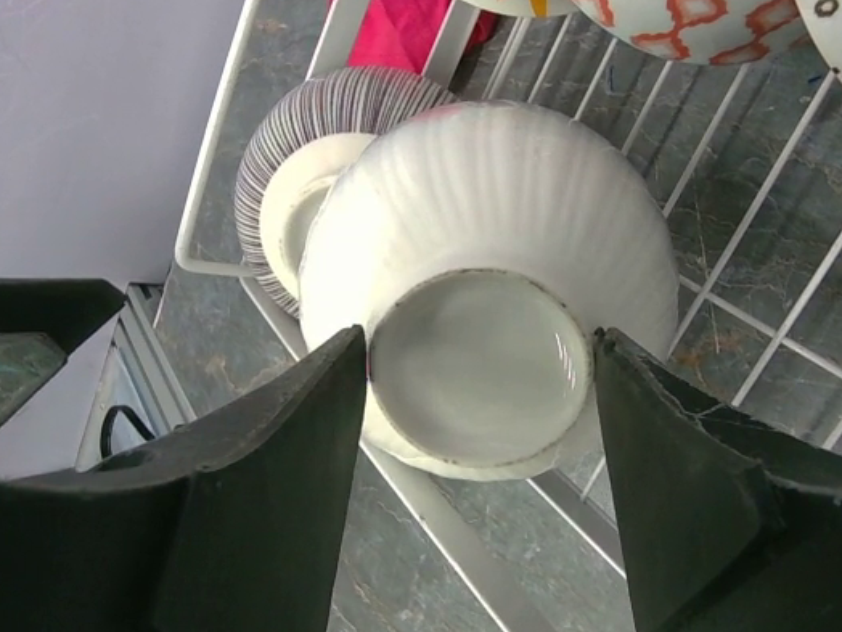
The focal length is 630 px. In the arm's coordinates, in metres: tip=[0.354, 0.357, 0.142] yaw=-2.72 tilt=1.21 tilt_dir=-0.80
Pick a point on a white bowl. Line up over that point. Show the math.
White bowl: at (489, 235)
Spot straight below the gripper: (478, 347)
Offset right in the picture ≈ 0.005 m
Offset up in the picture ≈ 0.026 m
Picture right, in the arm's axes = (cos(yaw), sin(yaw)) = (cos(-2.72), sin(-2.72)) = (-0.912, -0.409)
Picture up, in the arm's axes = (-sin(yaw), cos(yaw)) = (0.409, -0.912)
Move = offset right × picture right + offset up × picture up = 0.005 × (-0.912, -0.409) + 0.026 × (0.409, -0.912) = (0.006, -0.026) m
Goal = tip + move = (0.354, 0.357) + (0.006, -0.026) = (0.360, 0.331) m
Length of the move = √(0.006² + (-0.026)²) = 0.027 m
Lined up to begin with (within 0.02 m)? 0.027 ≥ 0.02, so no
